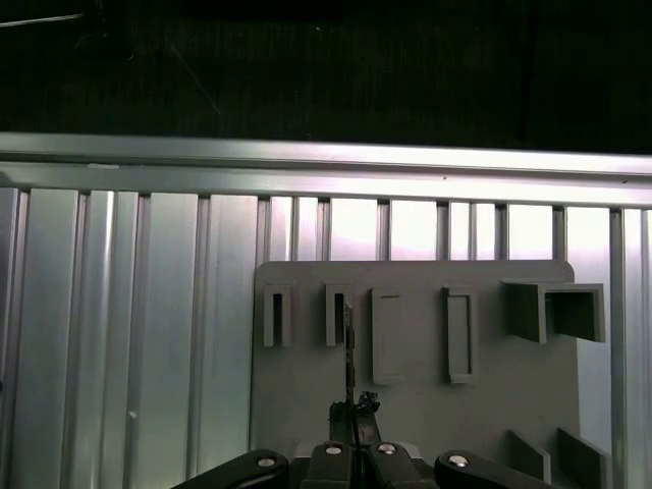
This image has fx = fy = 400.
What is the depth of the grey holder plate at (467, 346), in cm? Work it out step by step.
True size ~ 20.9 cm
Edge pixels: (253, 366), (577, 374)
Size in the image = sqrt((577 - 253)**2 + (374 - 366)**2) = 324 px
Depth = focal length * true size / size in the image = 400 * 20.9 / 324 = 25.8 cm
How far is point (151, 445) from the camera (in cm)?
25.6
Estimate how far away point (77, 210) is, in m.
0.262
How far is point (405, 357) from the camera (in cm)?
25.6
